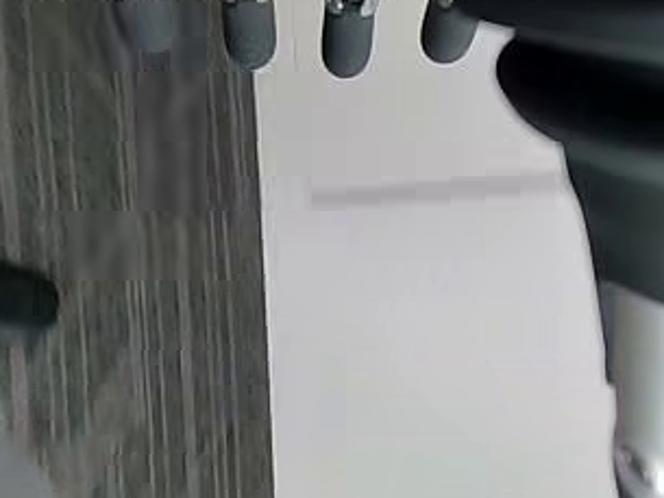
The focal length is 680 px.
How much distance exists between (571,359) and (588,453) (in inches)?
2.48

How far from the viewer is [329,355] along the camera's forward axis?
0.703 m

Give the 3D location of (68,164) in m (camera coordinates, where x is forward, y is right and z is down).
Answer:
(0.635, -0.246, -0.081)

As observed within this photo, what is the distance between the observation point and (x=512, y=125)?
482 mm

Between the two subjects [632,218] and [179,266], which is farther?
[179,266]

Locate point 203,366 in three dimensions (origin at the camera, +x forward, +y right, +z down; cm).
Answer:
(72.3, -13.5, 12.2)

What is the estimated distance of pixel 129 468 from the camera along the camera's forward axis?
68.1cm

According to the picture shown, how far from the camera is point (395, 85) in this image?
58.2 cm

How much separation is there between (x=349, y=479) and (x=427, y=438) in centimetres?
14.4

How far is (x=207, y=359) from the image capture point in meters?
0.726

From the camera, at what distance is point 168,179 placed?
0.694 metres

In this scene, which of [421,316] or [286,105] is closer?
[421,316]

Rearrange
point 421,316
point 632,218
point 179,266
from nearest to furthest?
1. point 632,218
2. point 421,316
3. point 179,266

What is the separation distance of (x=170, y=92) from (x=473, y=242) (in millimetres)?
361

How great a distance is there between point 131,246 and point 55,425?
17.7cm

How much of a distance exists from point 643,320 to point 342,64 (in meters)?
0.131

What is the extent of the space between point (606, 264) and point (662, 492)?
30mm

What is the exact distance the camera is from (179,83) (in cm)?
69.7

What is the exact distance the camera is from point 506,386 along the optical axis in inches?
20.08

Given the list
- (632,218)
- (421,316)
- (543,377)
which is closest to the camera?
(632,218)

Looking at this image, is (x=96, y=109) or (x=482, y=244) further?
(x=96, y=109)

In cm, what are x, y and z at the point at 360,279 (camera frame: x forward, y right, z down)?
(65.0, 2.7, 2.7)

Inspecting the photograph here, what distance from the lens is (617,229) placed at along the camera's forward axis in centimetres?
6.3
